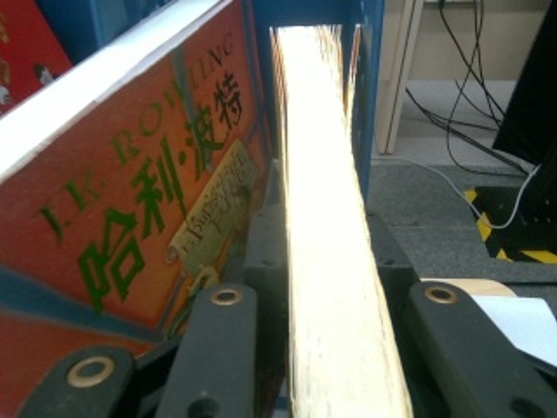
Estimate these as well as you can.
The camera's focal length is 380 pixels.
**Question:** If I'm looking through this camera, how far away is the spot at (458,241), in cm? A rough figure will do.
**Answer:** about 125 centimetres

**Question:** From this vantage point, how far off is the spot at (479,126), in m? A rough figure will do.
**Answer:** about 1.74 metres

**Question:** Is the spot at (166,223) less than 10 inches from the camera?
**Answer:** yep

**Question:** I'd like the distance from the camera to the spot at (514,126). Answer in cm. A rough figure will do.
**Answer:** about 122 centimetres

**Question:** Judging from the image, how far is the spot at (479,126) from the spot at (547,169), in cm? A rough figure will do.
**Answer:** about 65 centimetres

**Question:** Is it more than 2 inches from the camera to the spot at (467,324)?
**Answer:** yep

